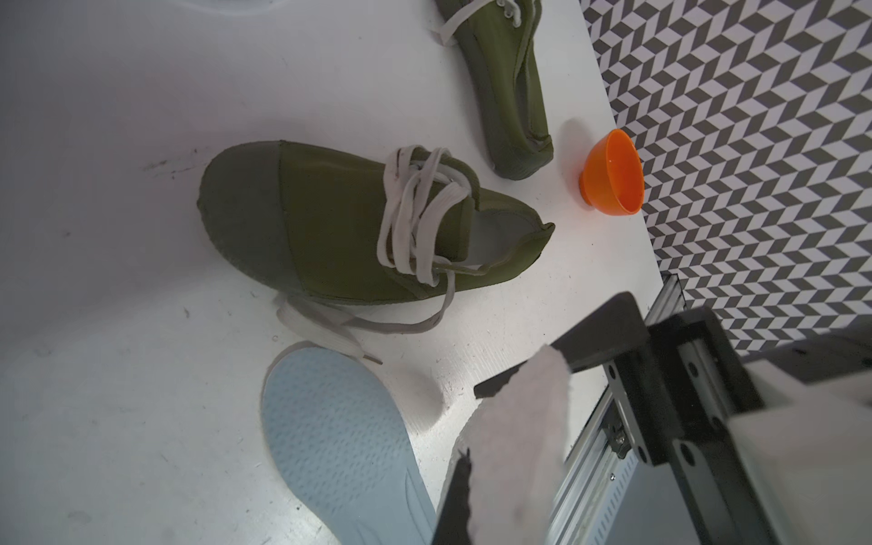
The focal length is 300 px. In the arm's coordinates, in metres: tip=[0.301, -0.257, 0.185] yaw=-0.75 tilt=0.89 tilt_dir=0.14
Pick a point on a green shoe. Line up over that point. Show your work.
Green shoe: at (339, 226)
Going straight down, the gripper lands at: (326, 396)
Gap right in the image ≈ -0.012 m (measured in the arm's xy plane; from this camera angle, the point appears right of the landing spot)
Gap up in the image ≈ 0.097 m
Image right, in the arm's axes = (cos(yaw), sin(yaw)) = (cos(-0.75), sin(-0.75)) = (0.732, -0.682)
Image up, in the arm's axes = (-sin(yaw), cos(yaw)) = (0.682, 0.732)
Move = gap right × image right + gap up × image up = -0.012 × (0.732, -0.682) + 0.097 × (0.682, 0.732) = (0.057, 0.079) m
Goal = tip + move = (0.301, -0.257) + (0.057, 0.079) = (0.358, -0.178) m
Length of the move = √(0.057² + 0.079²) = 0.097 m
Lined up to begin with (within 0.02 m)? 0.097 ≥ 0.02, so no
